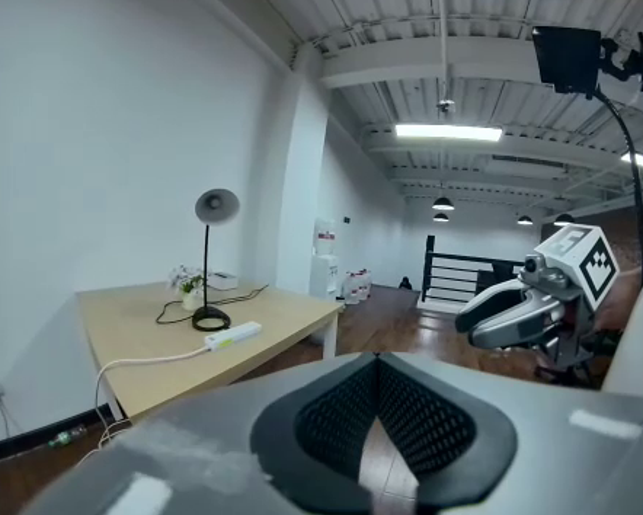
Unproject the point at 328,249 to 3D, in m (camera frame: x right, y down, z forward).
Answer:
(0.073, -0.091, 2.542)

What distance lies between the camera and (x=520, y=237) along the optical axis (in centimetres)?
357.7

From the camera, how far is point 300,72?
1619 millimetres

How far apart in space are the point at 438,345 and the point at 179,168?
8.861ft

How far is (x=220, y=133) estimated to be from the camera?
1.354 meters

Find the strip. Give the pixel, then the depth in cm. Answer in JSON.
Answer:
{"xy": [230, 335], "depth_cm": 67.5}

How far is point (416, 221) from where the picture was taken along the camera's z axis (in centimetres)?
460.8

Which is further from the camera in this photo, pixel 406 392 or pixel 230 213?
pixel 230 213

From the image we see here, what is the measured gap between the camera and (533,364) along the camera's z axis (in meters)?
1.467

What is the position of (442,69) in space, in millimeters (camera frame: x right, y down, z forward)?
(946, -1576, 1267)

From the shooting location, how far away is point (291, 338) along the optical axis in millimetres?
780

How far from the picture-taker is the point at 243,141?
1.532 m

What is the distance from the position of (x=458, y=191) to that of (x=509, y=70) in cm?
359.4

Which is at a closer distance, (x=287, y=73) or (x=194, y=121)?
(x=194, y=121)

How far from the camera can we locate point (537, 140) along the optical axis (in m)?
2.056

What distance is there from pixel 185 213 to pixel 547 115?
3931 mm

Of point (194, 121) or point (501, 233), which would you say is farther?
point (501, 233)

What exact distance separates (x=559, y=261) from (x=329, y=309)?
1.002m
